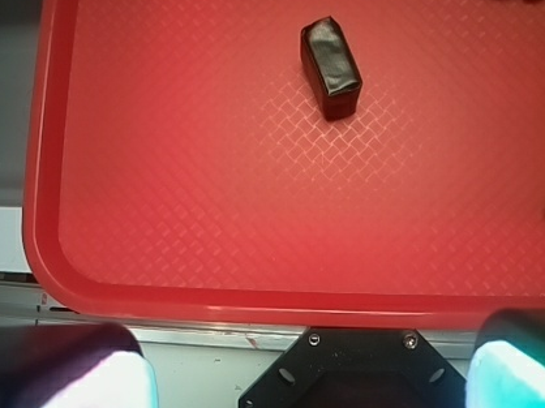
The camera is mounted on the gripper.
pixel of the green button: Not in the image
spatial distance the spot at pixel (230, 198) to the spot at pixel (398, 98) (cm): 12.4
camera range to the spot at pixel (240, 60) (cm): 27.7
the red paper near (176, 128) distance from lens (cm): Not in the image
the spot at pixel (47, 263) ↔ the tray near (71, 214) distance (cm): 3.4
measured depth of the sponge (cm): No sponge in this image
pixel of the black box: (333, 68)
